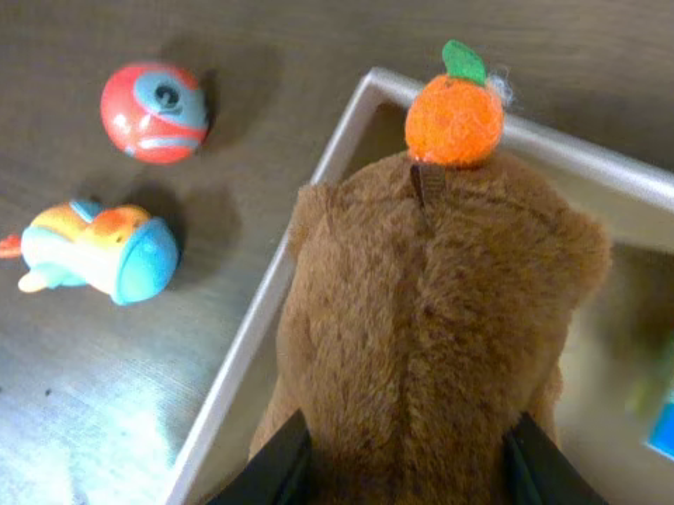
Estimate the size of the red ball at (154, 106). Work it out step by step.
True span ≈ 5.8 cm
Edges: (154, 63), (154, 163)
Apparent span = 163 - 63 = 100 px
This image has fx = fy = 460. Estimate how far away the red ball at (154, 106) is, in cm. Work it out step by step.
Distance = focal length · true span / apparent span = 460 · 5.8 / 100 = 26.7 cm
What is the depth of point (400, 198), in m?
0.091
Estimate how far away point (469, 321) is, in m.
0.079
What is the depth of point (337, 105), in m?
0.274
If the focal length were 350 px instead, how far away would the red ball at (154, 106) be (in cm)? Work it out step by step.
Distance = focal length · true span / apparent span = 350 · 5.8 / 100 = 20.3 cm
